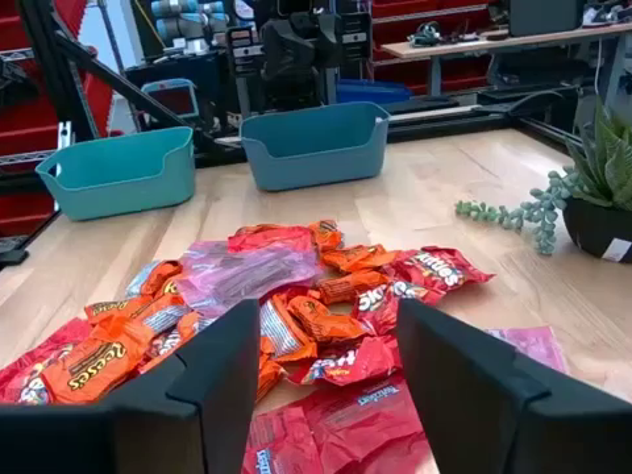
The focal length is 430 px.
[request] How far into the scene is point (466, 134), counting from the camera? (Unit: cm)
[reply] 73.9 cm
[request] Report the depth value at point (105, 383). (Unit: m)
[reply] 0.262 m
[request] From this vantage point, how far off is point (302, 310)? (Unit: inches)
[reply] 12.2 in
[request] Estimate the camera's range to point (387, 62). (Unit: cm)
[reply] 339.6 cm
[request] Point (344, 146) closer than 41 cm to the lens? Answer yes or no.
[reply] no
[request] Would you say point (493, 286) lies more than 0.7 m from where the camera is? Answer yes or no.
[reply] no
